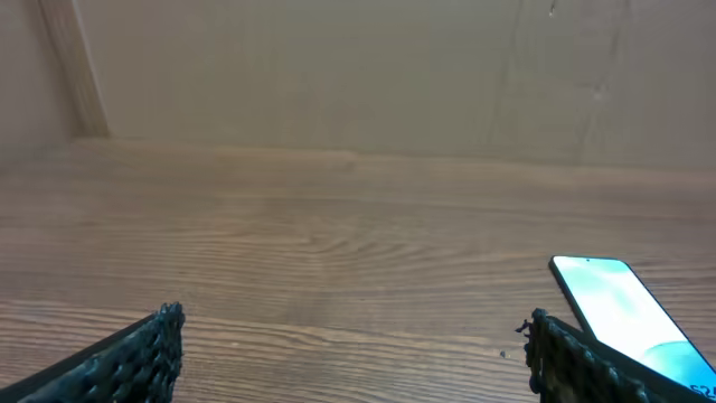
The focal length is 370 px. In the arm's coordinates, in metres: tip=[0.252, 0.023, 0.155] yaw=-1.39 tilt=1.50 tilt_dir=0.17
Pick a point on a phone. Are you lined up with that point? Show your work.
Phone: at (622, 317)
Going straight down, the gripper lands: below the picture
Offset right in the picture ≈ 0.231 m
Offset up in the picture ≈ 0.149 m
Picture right, in the arm's axes = (cos(yaw), sin(yaw)) = (cos(-1.39), sin(-1.39)) = (0.180, -0.984)
Picture up, in the arm's axes = (-sin(yaw), cos(yaw)) = (0.984, 0.180)
Move = offset right × picture right + offset up × picture up = 0.231 × (0.180, -0.984) + 0.149 × (0.984, 0.180) = (0.188, -0.200) m
New position = tip + move = (0.252, 0.023) + (0.188, -0.200) = (0.440, -0.177) m
Length of the move = √(0.188² + (-0.200)²) = 0.274 m
Lined up (within 0.02 m)? 0.274 ≥ 0.02, so no
